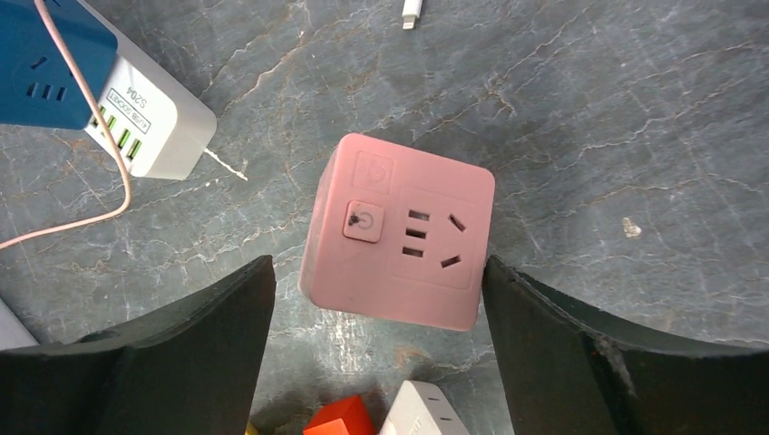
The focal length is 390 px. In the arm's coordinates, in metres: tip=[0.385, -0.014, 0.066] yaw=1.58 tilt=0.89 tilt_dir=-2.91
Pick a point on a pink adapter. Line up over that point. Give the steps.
Pink adapter: pixel (394, 262)
Where the gripper would land: (378, 262)
Offset right in the image ≈ 0.010 m
Offset up in the image ≈ 0.002 m
Image right, in the arm's axes = (cos(yaw), sin(yaw)) = (cos(1.58), sin(1.58)) = (-0.009, 1.000)
Image up, in the arm's axes = (-sin(yaw), cos(yaw)) = (-1.000, -0.009)
Move = offset right × image right + offset up × image up = 0.010 × (-0.009, 1.000) + 0.002 × (-1.000, -0.009) = (-0.002, 0.010) m
Goal = tip + move = (0.385, -0.014) + (-0.002, 0.010) = (0.383, -0.004) m
Length of the move = √((-0.002)² + 0.010²) = 0.010 m
Lined up already (within 0.02 m)? 0.010 < 0.02, so yes
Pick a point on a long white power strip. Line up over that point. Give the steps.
Long white power strip: pixel (161, 122)
Where the gripper would land: (378, 262)
Offset right in the image ≈ -0.126 m
Offset up in the image ≈ 0.066 m
Image right, in the arm's axes = (cos(yaw), sin(yaw)) = (cos(1.58), sin(1.58)) = (-0.009, 1.000)
Image up, in the arm's axes = (-sin(yaw), cos(yaw)) = (-1.000, -0.009)
Move = offset right × image right + offset up × image up = -0.126 × (-0.009, 1.000) + 0.066 × (-1.000, -0.009) = (-0.065, -0.127) m
Goal = tip + move = (0.385, -0.014) + (-0.065, -0.127) = (0.320, -0.141) m
Length of the move = √((-0.065)² + (-0.127)²) = 0.143 m
Lined up already (within 0.02 m)? 0.143 ≥ 0.02, so no
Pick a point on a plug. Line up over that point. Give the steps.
Plug: pixel (423, 414)
Where the gripper would land: (378, 262)
Offset right in the image ≈ 0.012 m
Offset up in the image ≈ -0.073 m
Image right, in the arm's axes = (cos(yaw), sin(yaw)) = (cos(1.58), sin(1.58)) = (-0.009, 1.000)
Image up, in the arm's axes = (-sin(yaw), cos(yaw)) = (-1.000, -0.009)
Move = offset right × image right + offset up × image up = 0.012 × (-0.009, 1.000) + (-0.073) × (-1.000, -0.009) = (0.073, 0.013) m
Goal = tip + move = (0.385, -0.014) + (0.073, 0.013) = (0.458, -0.001) m
Length of the move = √(0.073² + 0.013²) = 0.074 m
Lined up already (within 0.02 m)? 0.074 ≥ 0.02, so no
